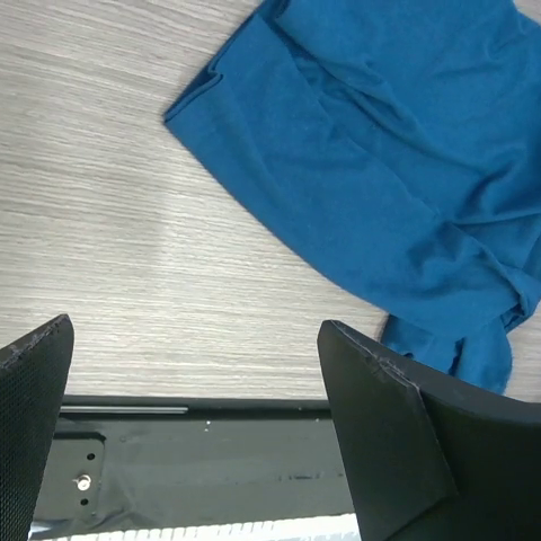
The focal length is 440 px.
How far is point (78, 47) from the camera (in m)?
0.277
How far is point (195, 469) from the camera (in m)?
0.377
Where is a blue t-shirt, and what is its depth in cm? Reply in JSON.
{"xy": [390, 134], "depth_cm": 35.5}
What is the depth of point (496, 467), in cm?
6.2
